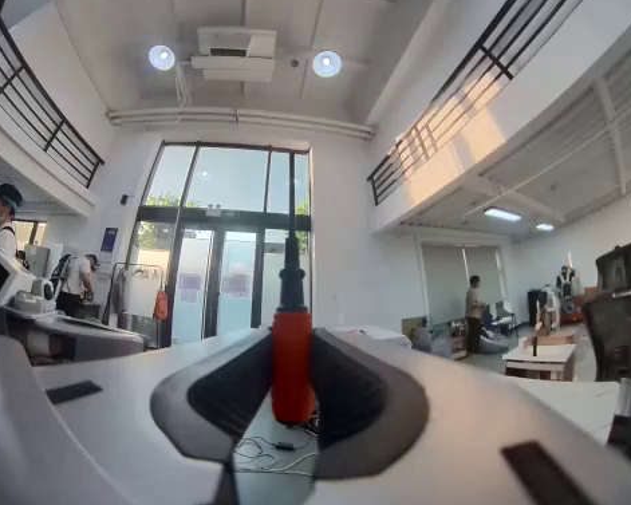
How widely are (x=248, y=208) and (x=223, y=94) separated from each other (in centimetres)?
332.4

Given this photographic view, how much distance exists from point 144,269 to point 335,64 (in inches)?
204.27

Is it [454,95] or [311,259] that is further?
[311,259]

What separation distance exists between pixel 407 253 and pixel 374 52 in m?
4.629

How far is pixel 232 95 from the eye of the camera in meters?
3.999

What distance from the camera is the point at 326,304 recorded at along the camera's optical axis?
3.609 meters

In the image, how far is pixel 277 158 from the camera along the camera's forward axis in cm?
425.0

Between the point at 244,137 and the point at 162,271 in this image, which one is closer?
the point at 162,271

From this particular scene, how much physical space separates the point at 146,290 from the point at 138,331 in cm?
78.1

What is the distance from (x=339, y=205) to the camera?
159.98 inches

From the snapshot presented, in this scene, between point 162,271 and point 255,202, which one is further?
point 255,202

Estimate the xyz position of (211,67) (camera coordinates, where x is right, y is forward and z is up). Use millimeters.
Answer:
(-2033, 2720, 3660)

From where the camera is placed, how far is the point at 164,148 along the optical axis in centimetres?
364.9

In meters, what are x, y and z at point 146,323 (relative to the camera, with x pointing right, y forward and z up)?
(-2.873, 2.771, -1.320)

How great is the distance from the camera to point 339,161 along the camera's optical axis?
4.319 m

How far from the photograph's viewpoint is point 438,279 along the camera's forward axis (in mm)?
4531

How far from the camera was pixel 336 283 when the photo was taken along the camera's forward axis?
12.209 feet
